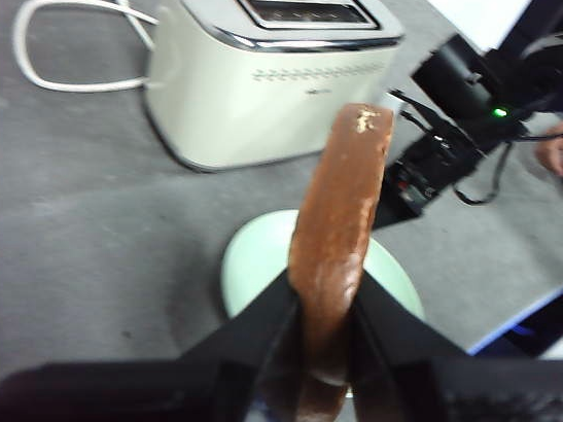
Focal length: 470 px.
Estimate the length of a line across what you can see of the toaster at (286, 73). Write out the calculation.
True size ≈ 25.0 cm
Endpoints: (150, 57), (378, 84)
Size in the image = √((378 - 150)² + (84 - 57)²) = 230 px
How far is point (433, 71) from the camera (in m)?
0.467
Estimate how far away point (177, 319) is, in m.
0.398
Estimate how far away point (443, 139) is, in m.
0.474
